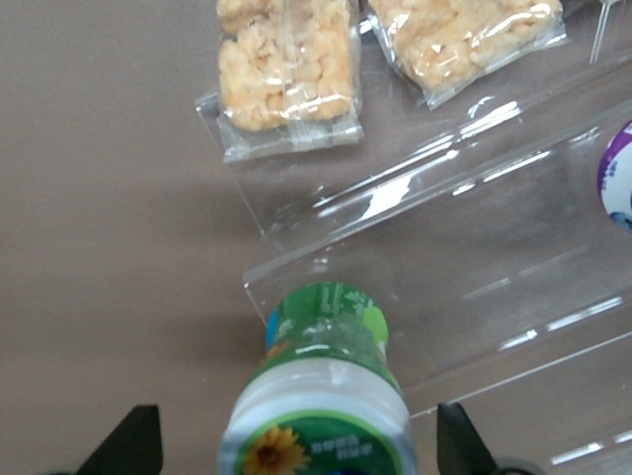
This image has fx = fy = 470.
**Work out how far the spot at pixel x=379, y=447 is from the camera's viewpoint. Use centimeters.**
11.9cm.

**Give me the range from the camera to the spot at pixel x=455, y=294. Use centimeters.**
28.8cm or so.

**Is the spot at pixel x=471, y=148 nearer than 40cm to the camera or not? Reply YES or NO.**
YES.

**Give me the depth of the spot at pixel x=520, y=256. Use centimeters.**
27.8cm or so.

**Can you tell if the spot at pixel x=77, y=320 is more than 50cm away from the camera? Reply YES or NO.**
NO.

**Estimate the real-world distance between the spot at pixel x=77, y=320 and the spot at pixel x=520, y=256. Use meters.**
Around 0.283m.

